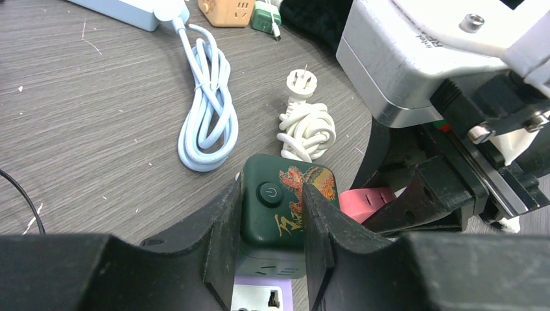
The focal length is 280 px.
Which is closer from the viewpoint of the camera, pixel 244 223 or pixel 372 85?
pixel 372 85

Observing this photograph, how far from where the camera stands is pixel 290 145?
24.5 cm

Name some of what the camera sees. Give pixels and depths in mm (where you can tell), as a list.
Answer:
- coiled light blue cable (211, 111)
- dark green cube socket (286, 207): 144 mm
- purple power strip (241, 281): 175 mm

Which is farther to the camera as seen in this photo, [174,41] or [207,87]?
[174,41]

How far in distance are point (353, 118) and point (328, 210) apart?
295mm

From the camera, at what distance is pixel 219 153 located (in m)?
0.229

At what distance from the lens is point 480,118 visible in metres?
0.067

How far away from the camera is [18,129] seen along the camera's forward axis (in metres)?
0.209

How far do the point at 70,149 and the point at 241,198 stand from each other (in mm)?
160

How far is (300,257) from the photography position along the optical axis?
140 millimetres

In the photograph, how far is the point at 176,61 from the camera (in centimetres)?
31.9

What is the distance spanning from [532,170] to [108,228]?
0.802 ft

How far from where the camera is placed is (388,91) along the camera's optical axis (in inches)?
3.25

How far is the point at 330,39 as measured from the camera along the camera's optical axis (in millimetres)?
428

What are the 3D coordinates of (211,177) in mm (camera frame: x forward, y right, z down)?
(246, -55, 17)

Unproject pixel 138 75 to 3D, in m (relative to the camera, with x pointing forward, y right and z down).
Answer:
(0.286, -0.140, -0.084)

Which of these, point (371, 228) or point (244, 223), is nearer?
point (244, 223)

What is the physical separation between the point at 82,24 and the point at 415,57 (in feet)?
1.162
